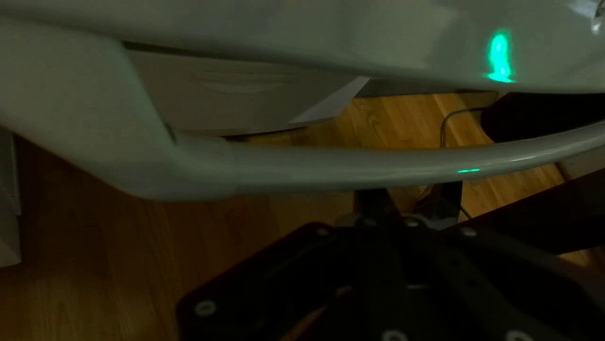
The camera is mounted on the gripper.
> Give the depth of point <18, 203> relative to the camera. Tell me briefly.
About 0.568 meters from the camera.
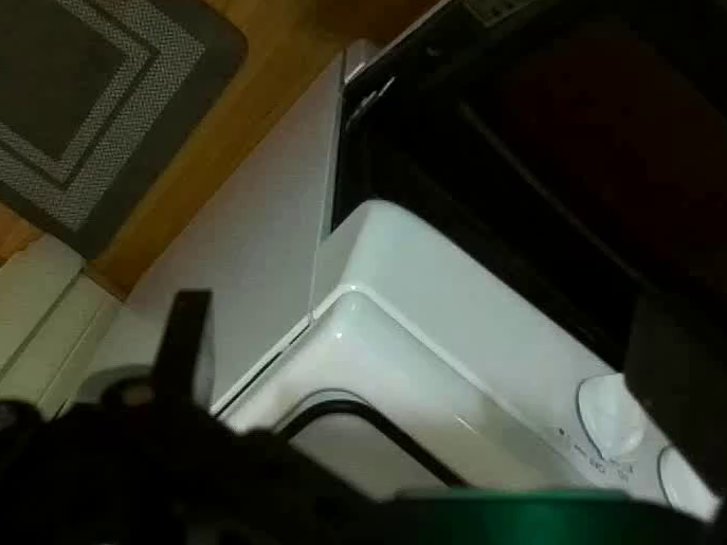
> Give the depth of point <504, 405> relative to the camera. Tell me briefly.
About 0.415 meters from the camera.
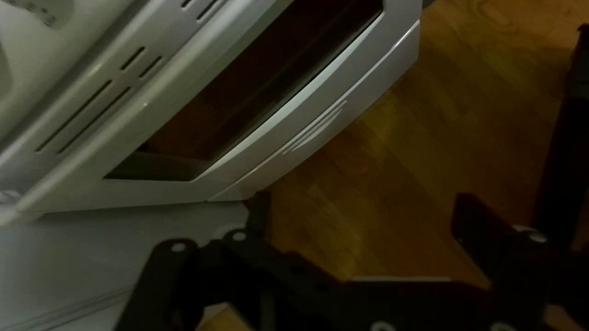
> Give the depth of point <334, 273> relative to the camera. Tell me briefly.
About 1.007 meters from the camera.
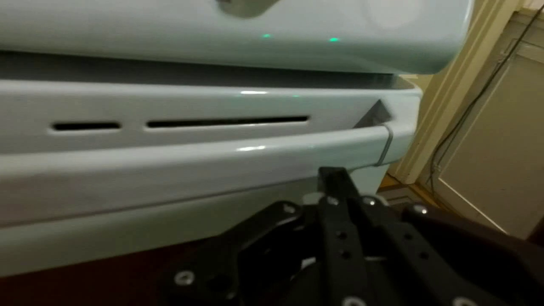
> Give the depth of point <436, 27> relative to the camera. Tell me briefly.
About 0.211 meters from the camera.
